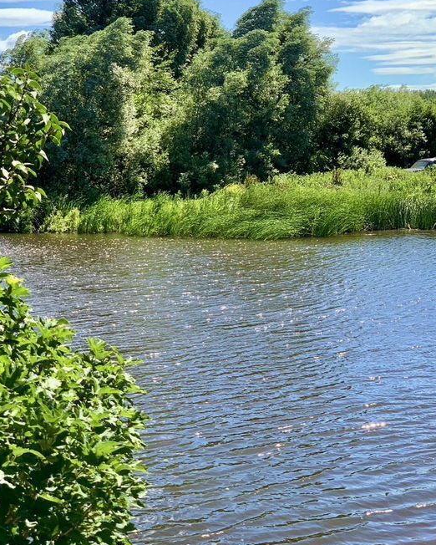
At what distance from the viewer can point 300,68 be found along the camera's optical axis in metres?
42.4

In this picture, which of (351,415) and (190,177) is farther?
(190,177)

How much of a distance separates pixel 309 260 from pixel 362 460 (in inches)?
587

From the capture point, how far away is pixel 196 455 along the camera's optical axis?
9655mm

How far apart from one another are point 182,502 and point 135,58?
105ft

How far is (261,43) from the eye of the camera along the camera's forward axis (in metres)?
39.8

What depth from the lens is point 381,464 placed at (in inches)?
367

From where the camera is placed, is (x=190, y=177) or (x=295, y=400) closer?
(x=295, y=400)

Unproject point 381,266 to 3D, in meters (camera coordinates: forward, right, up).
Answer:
(22.44, 4.50, 0.17)

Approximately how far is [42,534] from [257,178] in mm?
36378

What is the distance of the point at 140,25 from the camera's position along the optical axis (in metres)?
53.3

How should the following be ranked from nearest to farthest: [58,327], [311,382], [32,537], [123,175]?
[32,537] < [58,327] < [311,382] < [123,175]

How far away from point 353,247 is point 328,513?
62.3 ft

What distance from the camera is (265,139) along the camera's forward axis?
4133 centimetres

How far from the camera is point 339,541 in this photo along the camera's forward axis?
300 inches

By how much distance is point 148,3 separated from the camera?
5302 centimetres

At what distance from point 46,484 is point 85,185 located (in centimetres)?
3441

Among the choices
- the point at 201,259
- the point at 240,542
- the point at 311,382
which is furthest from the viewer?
the point at 201,259

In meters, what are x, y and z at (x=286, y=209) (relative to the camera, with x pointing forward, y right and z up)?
(30.62, 2.60, 2.38)

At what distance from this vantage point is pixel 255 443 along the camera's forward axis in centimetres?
997

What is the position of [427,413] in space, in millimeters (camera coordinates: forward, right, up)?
(10833, 2765, -1857)

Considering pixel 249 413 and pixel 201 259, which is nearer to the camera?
pixel 249 413

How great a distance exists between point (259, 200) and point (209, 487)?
76.3ft
